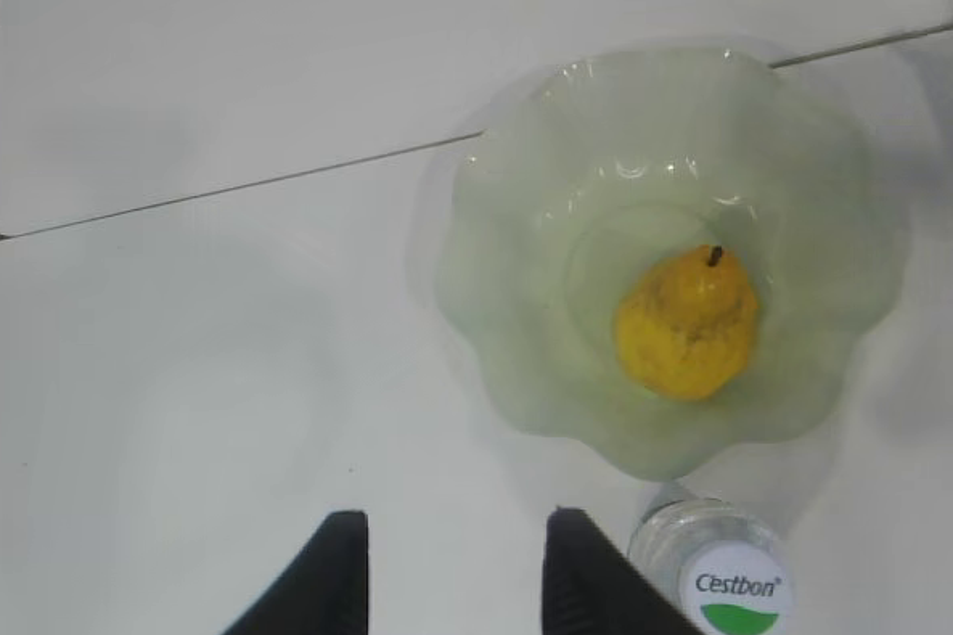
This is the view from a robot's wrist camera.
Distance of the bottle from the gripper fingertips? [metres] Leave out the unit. 0.147
